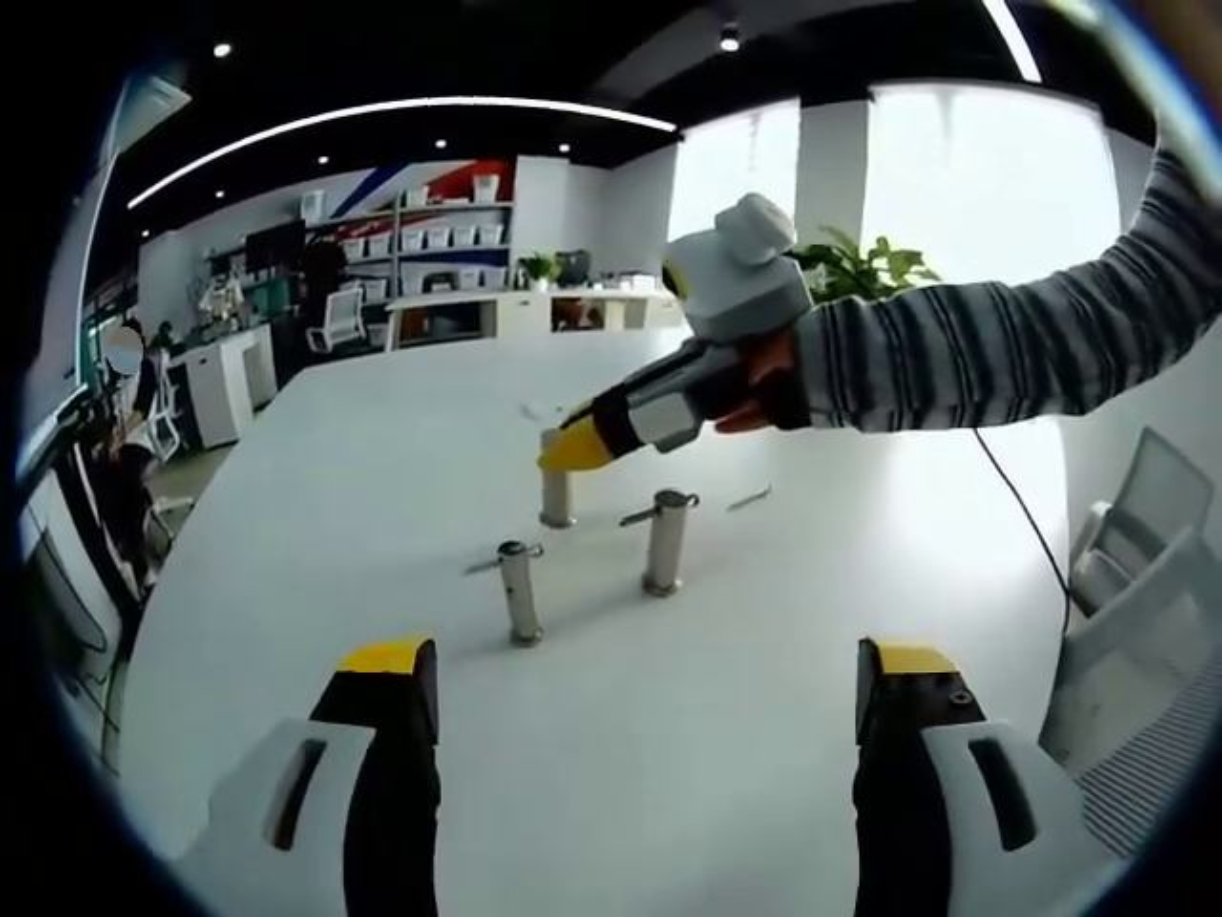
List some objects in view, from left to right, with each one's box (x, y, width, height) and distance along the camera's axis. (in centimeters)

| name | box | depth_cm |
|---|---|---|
| white mesh chair | [306, 285, 61, 68] | 303.5 |
| white storage bin | [361, 279, 29, 23] | 363.7 |
| white storage bin | [367, 231, 24, 27] | 349.3 |
| white storage bin | [399, 227, 25, 25] | 364.8 |
| white storage bin | [474, 176, 26, 27] | 393.3 |
| white storage bin | [477, 224, 27, 22] | 417.5 |
| white storage bin | [483, 267, 25, 21] | 442.9 |
| metal cylinder | [498, 541, 44, 105] | 17.1 |
| green potted plant | [519, 252, 40, 40] | 296.7 |
| metal cylinder | [538, 430, 37, 99] | 28.8 |
| metal cylinder | [642, 489, 57, 109] | 23.6 |
| green potted plant | [794, 227, 145, 77] | 73.5 |

